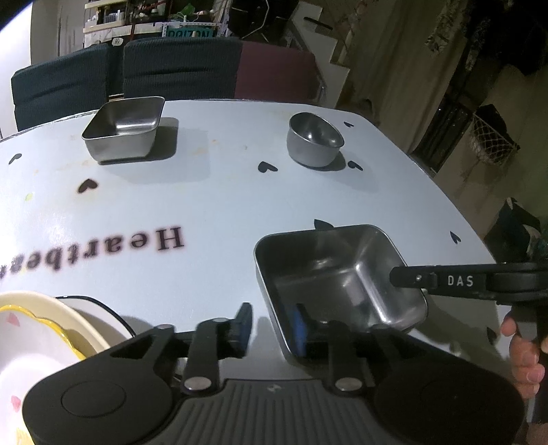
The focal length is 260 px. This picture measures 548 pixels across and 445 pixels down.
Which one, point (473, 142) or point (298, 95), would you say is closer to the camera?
point (473, 142)

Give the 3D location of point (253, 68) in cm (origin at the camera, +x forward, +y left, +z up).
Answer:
(140.4, 13.6, 122.4)

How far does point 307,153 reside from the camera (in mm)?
333

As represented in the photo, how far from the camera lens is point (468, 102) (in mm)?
1456

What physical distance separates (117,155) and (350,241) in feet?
0.949

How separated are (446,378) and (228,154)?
339 mm

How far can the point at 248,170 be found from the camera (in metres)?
0.315

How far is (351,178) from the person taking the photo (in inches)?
14.37

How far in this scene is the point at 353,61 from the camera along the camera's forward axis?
1858mm

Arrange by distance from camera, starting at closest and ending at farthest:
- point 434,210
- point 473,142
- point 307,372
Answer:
point 307,372, point 434,210, point 473,142

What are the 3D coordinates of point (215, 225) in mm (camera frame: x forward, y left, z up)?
(248, 57, 24)

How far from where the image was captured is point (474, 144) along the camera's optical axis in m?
1.149

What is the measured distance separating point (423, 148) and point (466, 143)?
542 millimetres

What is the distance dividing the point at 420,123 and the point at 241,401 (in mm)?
2596

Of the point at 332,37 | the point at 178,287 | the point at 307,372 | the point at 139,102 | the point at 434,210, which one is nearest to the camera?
the point at 307,372

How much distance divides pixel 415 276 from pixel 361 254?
0.067 m

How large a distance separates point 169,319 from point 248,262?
0.087 meters

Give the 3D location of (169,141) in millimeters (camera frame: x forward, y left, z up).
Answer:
(322, 150, 155)

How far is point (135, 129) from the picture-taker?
330mm

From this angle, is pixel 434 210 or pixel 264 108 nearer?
pixel 434 210

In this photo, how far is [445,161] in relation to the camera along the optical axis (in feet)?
6.197

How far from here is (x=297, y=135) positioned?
320 millimetres

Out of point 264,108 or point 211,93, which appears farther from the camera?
point 211,93
